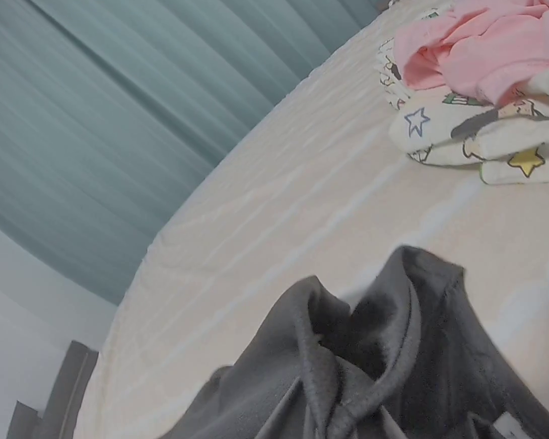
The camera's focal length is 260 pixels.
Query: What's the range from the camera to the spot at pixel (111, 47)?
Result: 119.2 centimetres.
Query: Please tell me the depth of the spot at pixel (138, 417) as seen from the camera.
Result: 28.3 centimetres.
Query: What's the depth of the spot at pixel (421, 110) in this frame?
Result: 16.5 centimetres.
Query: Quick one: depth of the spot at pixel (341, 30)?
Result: 119.6 centimetres.
